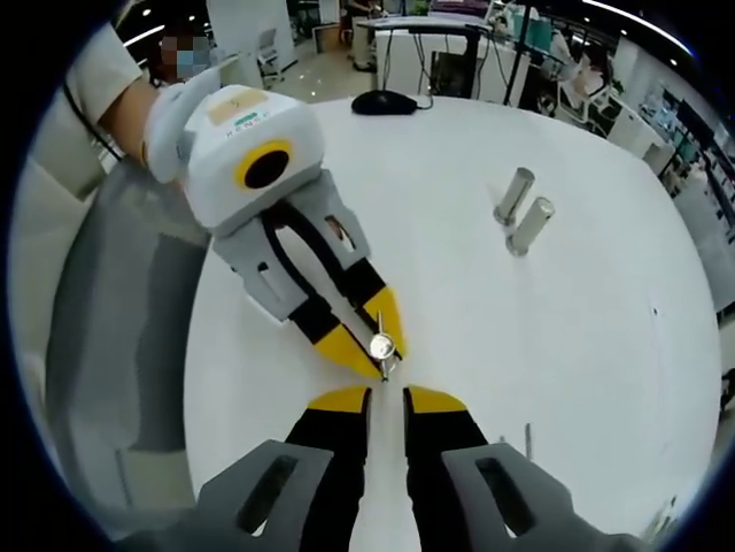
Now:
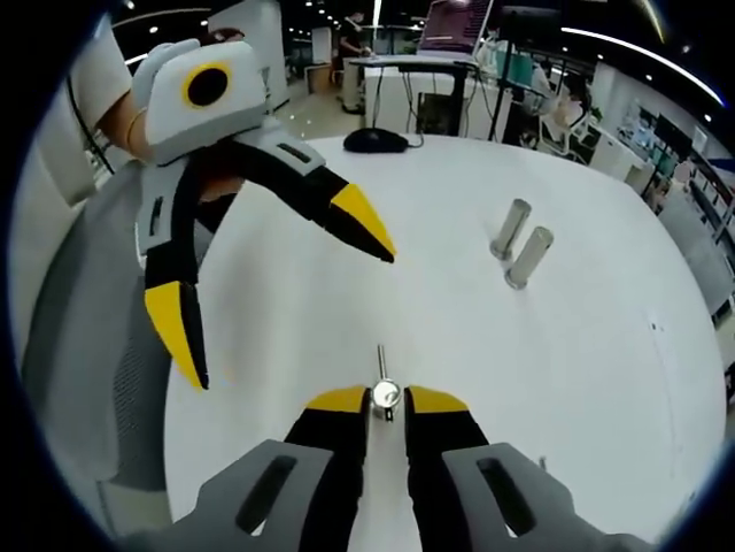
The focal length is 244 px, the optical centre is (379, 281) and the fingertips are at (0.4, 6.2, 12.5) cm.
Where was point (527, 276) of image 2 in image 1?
[528, 244]
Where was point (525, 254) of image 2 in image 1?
[526, 223]
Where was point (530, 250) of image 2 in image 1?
[530, 219]
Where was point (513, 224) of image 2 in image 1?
[517, 192]
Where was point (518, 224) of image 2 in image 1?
[521, 193]
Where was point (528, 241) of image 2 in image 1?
[529, 211]
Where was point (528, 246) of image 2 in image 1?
[529, 216]
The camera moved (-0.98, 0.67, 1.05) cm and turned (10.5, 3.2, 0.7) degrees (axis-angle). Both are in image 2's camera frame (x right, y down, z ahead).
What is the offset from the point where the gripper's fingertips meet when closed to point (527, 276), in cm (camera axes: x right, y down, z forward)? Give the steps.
In image 1: (528, 244)
Lens distortion: large, but it mostly cancels out here
Corrected for the turn = (528, 244) rotated by (-10.5, -3.2, -0.7) degrees = (508, 288)
Disparity in x = 508 - 527 = -19 px
Pixels from centre = 508 - 379 = 129 px
Depth = (focal length * move right - pixels from centre * move ahead) / disparity = (244 * (-0.98) - 129 * 1.05) / (-19) = (-239.12 - 135.45) / (-19) = -374.57 / (-19) = 19.7 cm
Right of the camera ~ 13.7 cm
Down from the camera ~ -0.4 cm
Offset = (right, down, depth) - fingertips = (13.7, -0.4, 19.7) - (0.4, 6.2, 12.5) = (13.3, -6.6, 7.2) cm
Would the fingertips close on that exact spot? no
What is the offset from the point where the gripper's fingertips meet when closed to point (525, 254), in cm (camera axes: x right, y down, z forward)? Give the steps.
In image 1: (526, 223)
Lens distortion: too large to triangulate
Estimated depth ~ 18.6 cm
Right of the camera ~ 12.8 cm
Down from the camera ~ -2.3 cm
Offset = (right, down, depth) - fingertips = (12.8, -2.3, 18.6) - (0.4, 6.2, 12.5) = (12.4, -8.5, 6.1) cm
Would the fingertips close on that exact spot? no
